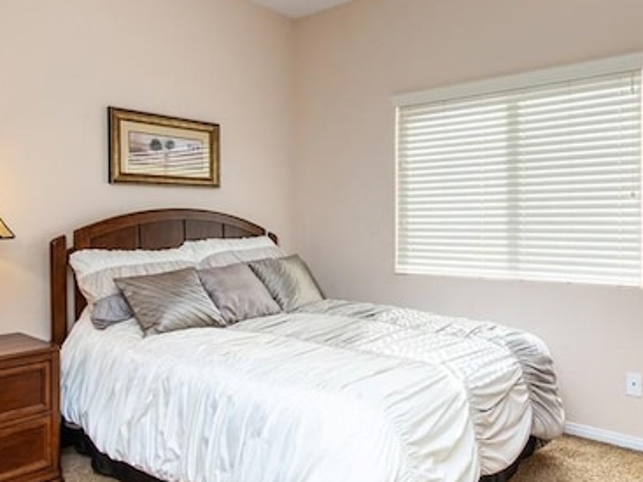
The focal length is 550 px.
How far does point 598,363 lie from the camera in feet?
9.25

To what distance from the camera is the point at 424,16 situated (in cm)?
350

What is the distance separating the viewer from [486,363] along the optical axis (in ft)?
7.00

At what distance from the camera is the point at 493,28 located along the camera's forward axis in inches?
125

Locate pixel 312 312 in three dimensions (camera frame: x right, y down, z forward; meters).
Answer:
(-0.04, 0.41, 3.17)

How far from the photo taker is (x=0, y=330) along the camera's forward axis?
288cm

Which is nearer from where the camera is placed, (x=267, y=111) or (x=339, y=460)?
(x=339, y=460)

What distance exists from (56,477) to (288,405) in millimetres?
1362

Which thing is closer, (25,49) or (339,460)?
(339,460)

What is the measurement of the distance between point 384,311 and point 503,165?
1.13 metres

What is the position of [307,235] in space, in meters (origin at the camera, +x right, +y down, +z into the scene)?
(-0.09, -0.04, 4.27)

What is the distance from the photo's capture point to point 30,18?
2.95 meters

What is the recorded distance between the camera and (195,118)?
3.67 meters

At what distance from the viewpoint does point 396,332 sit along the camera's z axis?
2535 millimetres

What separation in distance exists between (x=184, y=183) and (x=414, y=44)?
175 centimetres

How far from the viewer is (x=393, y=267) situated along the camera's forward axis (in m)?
3.74

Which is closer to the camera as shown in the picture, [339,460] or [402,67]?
[339,460]

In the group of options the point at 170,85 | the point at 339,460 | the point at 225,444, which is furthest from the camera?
the point at 170,85

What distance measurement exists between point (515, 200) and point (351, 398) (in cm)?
191

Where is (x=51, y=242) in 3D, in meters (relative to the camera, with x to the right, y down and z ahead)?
(-1.39, 0.01, 3.02)

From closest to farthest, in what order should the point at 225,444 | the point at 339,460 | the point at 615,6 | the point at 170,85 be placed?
the point at 339,460 → the point at 225,444 → the point at 615,6 → the point at 170,85

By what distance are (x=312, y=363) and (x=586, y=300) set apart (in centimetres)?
169

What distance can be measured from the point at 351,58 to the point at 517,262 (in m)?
1.90
